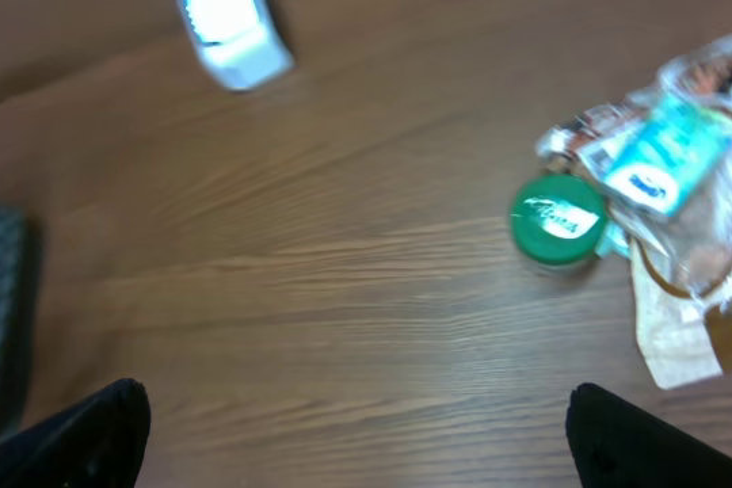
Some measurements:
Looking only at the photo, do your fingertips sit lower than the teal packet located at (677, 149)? Yes.
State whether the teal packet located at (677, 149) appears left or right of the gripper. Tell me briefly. Right, as far as I can tell.
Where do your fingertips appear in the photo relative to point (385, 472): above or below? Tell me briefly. In the photo, the fingertips are above point (385, 472).
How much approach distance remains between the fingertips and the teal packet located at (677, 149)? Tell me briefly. Estimated 21.8 cm.
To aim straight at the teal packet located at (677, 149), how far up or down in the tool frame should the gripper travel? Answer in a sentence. Jog 0.7 cm up.
